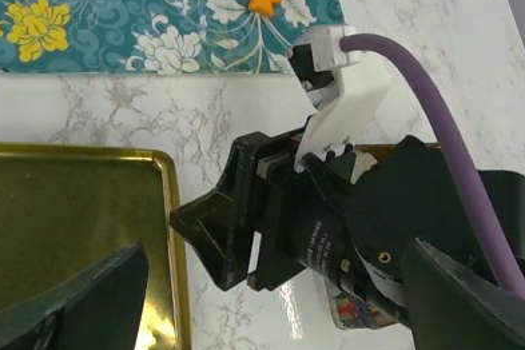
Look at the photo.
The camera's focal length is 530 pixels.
> Along the horizontal axis, is the tray at pixel [22, 217] right of the end effector?
No.
> Does moving the gripper forward 200 mm result in the fingertips passing the tray at pixel [22, 217]?
Yes.
